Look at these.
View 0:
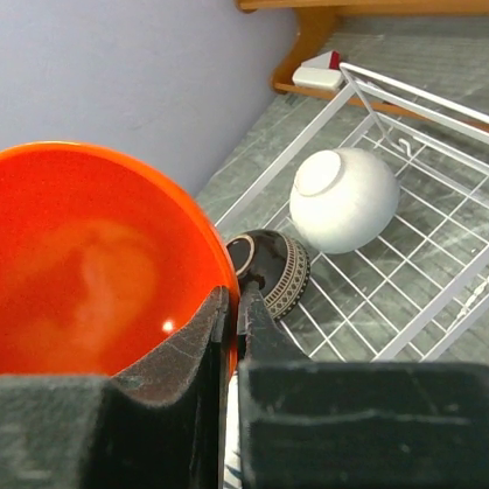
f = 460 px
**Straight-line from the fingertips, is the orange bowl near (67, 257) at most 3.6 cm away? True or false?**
false

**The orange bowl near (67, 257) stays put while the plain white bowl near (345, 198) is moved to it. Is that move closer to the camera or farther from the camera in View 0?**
closer

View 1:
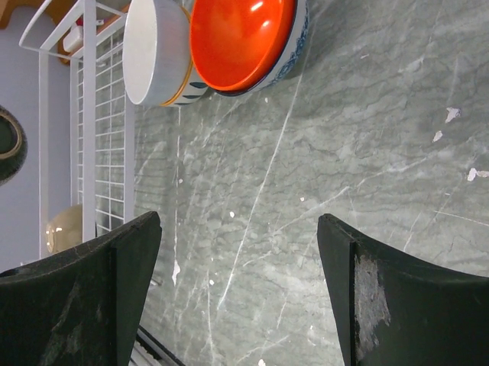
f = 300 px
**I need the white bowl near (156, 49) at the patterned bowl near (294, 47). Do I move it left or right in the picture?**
right

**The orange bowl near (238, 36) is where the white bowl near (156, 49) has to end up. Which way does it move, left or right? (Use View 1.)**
right

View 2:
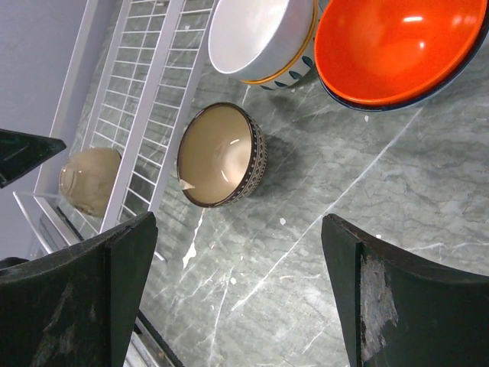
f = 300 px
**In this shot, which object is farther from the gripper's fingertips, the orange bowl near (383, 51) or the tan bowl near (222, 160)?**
tan bowl

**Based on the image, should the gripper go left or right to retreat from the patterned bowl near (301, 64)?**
left

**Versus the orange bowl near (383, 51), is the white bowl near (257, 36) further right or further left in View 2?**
left

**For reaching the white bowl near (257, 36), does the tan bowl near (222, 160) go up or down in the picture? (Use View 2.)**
up

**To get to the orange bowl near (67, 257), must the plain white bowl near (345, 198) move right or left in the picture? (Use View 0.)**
left

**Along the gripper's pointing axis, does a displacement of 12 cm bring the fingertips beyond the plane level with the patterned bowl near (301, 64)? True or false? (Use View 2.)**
false

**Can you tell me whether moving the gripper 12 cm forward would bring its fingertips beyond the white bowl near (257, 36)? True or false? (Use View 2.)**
false

